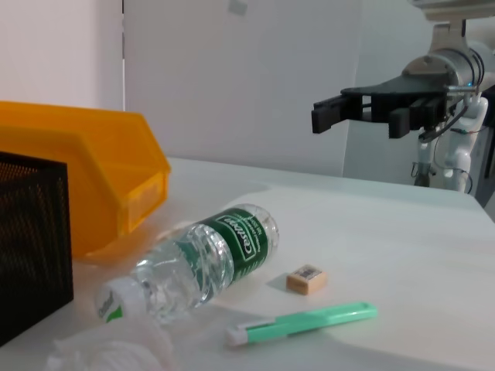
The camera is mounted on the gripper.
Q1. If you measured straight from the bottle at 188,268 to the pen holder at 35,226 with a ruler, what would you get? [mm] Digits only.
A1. 106

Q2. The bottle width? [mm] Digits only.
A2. 56

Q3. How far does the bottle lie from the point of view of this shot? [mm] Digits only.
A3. 339

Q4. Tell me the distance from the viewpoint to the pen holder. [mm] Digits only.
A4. 311

